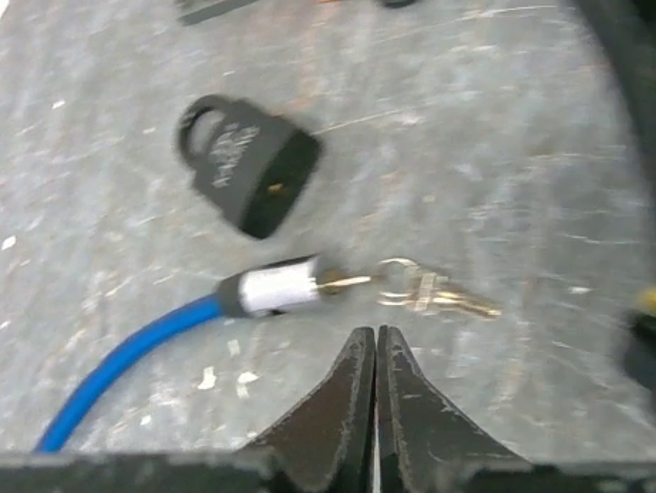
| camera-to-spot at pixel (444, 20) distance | 28.1 centimeters |
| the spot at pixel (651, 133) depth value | 10.9 centimeters |
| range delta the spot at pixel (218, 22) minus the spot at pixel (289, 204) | 6.1 centimeters |
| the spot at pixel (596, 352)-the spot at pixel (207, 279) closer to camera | The spot at pixel (596, 352) |
